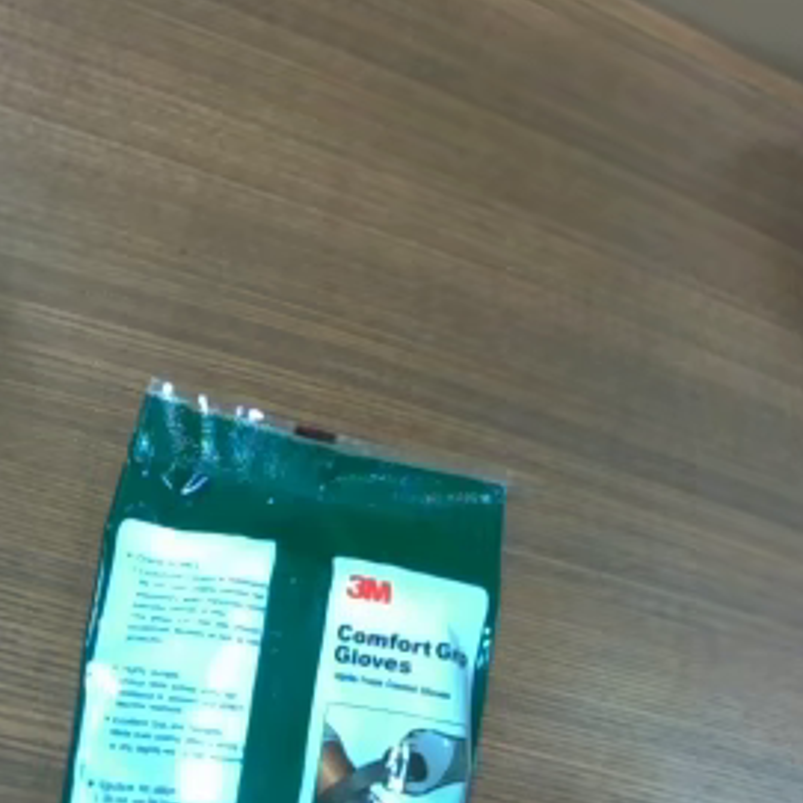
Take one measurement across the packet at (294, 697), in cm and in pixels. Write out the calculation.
Physical size ≈ 13.1 cm
Edges: (85, 665), (477, 725)
Size in the image = √((477 − 85)² + (725 − 665)²) = 397 px
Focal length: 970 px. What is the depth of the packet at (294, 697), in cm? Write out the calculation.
Depth = focal length × physical size ÷ size in the image = 970 × 13.1 ÷ 397 = 32.0 cm
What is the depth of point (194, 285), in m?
0.34
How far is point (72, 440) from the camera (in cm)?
31.6
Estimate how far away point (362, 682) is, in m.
0.31
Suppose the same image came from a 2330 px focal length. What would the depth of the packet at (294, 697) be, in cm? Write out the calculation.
Depth = focal length × physical size ÷ size in the image = 2330 × 13.1 ÷ 397 = 76.9 cm
